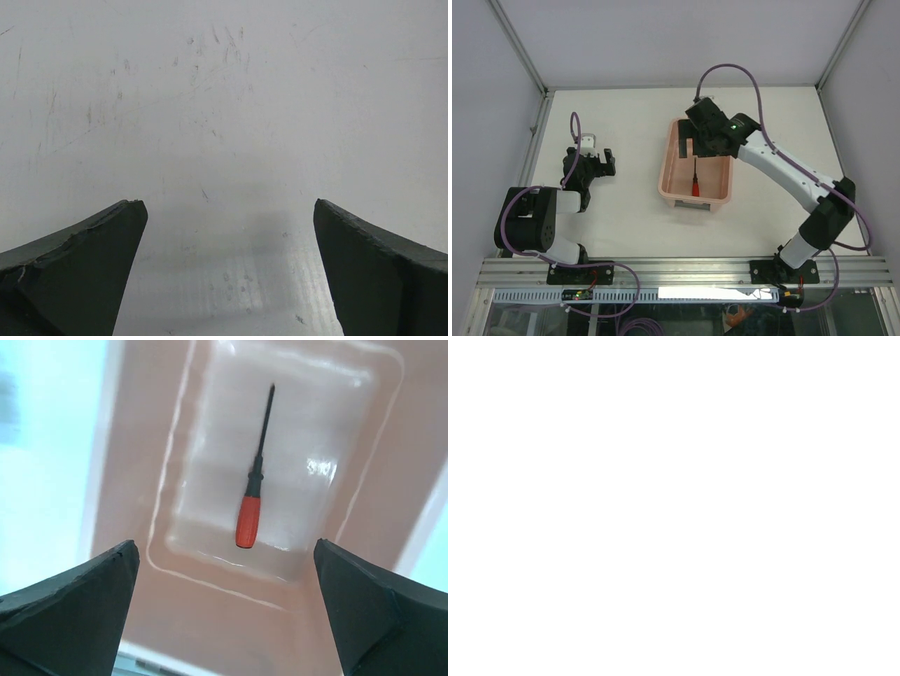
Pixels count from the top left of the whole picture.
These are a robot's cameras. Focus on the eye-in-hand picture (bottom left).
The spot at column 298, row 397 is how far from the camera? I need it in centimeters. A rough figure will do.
about 30 cm
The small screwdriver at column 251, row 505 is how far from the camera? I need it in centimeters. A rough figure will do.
about 32 cm
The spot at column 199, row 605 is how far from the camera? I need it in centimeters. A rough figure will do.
about 28 cm
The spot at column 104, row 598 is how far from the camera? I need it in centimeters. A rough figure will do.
about 11 cm
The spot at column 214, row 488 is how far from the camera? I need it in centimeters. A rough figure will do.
about 33 cm
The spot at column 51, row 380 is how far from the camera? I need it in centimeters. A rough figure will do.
about 34 cm
